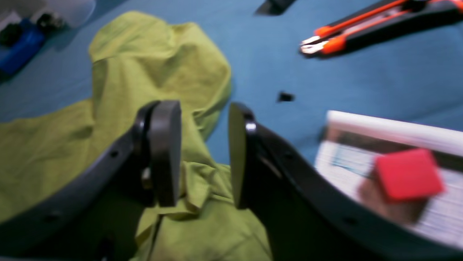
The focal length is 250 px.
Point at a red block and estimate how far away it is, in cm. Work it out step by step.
Position in the image: (411, 181)
Edges: (403, 151), (415, 198)
Size in the image = sqrt((415 - 403)**2 + (198 - 151)**2) = 49 px
Actual size ~ 3.1 cm
Distance = focal length * actual size / size in the image = 250 * 3.1 / 49 = 15.8 cm
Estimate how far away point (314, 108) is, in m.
0.245
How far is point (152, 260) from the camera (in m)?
0.220
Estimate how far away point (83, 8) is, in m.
0.524
